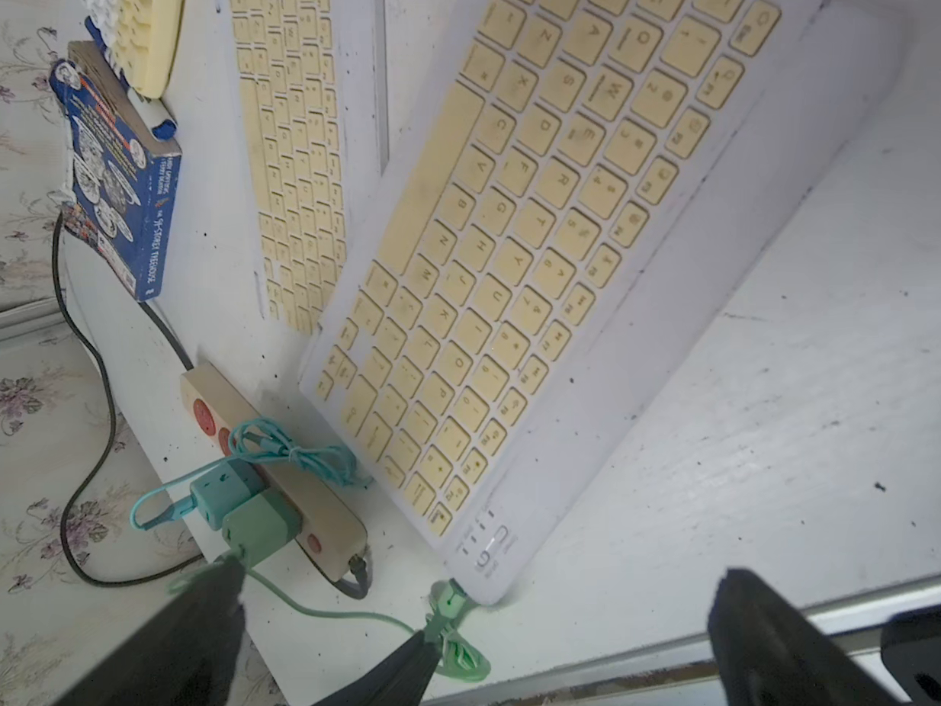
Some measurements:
Question: Operator question: is the beige power strip on the right of the gripper?
A: Yes
B: No
Answer: B

Question: How far from the camera would you say the beige power strip is?
A: 1.039 meters
B: 0.663 meters
C: 0.423 meters
D: 0.270 meters
Answer: C

